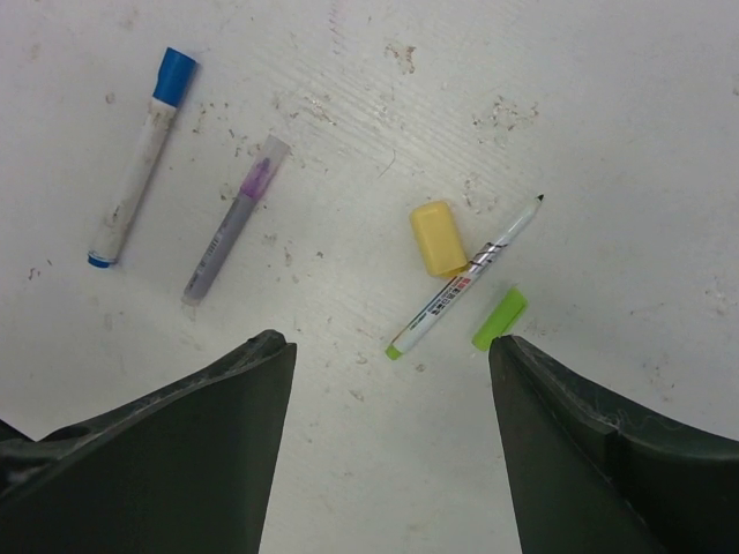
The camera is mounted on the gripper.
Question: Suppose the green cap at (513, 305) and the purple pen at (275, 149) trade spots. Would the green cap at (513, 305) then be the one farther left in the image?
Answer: yes

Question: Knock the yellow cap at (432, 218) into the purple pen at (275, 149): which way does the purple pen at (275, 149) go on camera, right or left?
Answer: left

